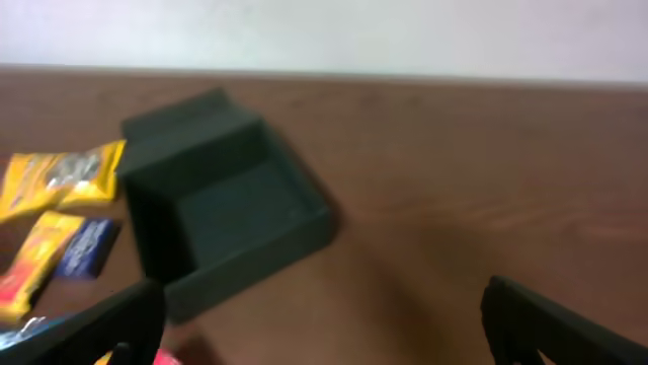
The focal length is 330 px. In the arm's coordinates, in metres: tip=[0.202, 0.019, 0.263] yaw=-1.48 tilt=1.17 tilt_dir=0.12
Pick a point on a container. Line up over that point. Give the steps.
Container: at (229, 222)
Spot straight below the gripper: below the picture
Error right in the picture ~ -0.141 m
Error up in the picture ~ 0.220 m
Picture right, in the arm's axes = (cos(yaw), sin(yaw)) = (cos(-1.48), sin(-1.48)) = (0.091, -0.996)
Picture up, in the arm's axes = (-sin(yaw), cos(yaw)) = (0.996, 0.091)
Move = error right * picture right + error up * picture up = -0.141 * (0.091, -0.996) + 0.220 * (0.996, 0.091) = (0.206, 0.160) m
Goal = tip + move = (0.202, 0.019) + (0.206, 0.160) = (0.408, 0.179) m
Distance to move = sqrt(0.206**2 + 0.160**2) = 0.261 m
Lined up before the move (within 0.02 m)? 0.261 >= 0.02, so no
